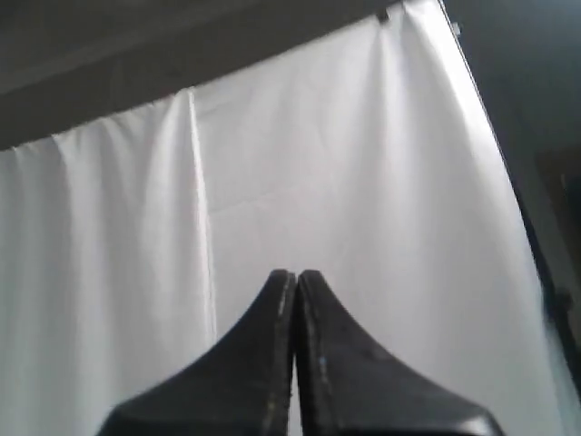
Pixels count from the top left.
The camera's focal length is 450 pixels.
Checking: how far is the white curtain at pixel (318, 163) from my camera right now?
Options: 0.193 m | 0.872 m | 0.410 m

0.872 m

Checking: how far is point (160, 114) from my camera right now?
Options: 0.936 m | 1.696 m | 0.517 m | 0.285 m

0.936 m

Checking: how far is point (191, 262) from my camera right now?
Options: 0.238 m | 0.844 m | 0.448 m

0.844 m

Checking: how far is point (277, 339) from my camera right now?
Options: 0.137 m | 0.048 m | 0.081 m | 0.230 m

0.081 m

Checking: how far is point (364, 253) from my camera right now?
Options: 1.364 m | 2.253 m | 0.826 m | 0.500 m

0.826 m

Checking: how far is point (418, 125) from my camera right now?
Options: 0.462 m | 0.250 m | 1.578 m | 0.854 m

0.854 m

